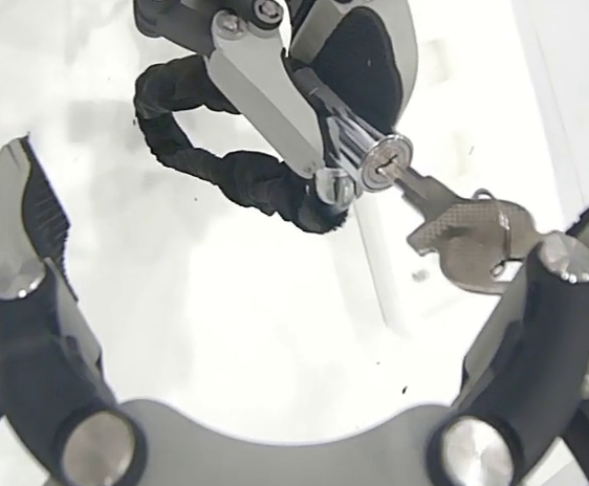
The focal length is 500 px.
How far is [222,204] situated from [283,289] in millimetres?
97

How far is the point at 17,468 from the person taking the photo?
43.5 cm

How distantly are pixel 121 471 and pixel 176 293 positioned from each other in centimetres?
38.9

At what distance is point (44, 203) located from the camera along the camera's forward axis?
0.335 ft

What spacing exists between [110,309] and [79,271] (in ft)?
0.132

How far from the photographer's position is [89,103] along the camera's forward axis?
15.34 inches

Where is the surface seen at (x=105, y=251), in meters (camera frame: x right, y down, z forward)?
(-0.155, 0.007, 0.421)

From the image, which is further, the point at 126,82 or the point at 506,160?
the point at 506,160

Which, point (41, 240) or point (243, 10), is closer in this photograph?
point (41, 240)

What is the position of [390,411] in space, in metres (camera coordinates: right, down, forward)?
(0.093, 0.164, 0.545)

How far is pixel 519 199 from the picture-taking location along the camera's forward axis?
0.516 m

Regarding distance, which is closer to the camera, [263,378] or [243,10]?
[243,10]

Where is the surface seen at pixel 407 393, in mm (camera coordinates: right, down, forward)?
(111, 148, 548)

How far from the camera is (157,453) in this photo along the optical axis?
0.072 metres

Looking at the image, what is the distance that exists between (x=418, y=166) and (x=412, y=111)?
5.2 centimetres

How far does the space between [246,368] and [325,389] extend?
0.270 ft

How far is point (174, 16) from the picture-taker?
149 millimetres

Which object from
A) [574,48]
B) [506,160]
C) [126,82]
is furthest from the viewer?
[574,48]

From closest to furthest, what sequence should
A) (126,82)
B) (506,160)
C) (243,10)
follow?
1. (243,10)
2. (126,82)
3. (506,160)

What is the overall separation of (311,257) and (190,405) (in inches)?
6.35

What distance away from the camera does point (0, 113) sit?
371mm

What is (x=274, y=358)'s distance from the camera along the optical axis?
49.1 cm

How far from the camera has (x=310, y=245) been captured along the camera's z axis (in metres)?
0.480
